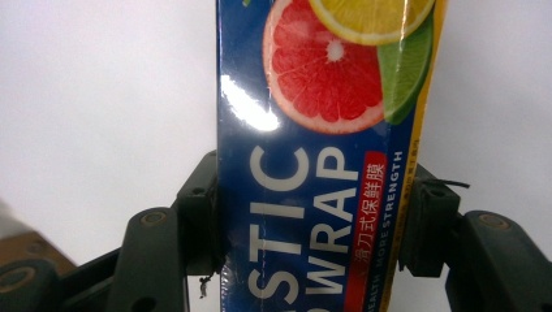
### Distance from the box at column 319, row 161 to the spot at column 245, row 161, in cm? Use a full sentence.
The vector from the spot at column 245, row 161 to the box at column 319, row 161 has a length of 1.9 centimeters.

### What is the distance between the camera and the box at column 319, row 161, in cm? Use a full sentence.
The box at column 319, row 161 sits 7.3 centimeters from the camera.

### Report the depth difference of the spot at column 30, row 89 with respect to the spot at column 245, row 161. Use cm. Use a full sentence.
The spot at column 30, row 89 sits deeper in the scene than the spot at column 245, row 161, by 10.7 centimeters.

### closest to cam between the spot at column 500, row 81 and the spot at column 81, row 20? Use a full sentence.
Weighing the spot at column 500, row 81 against the spot at column 81, row 20 for camera distance, the nearer is the spot at column 500, row 81.

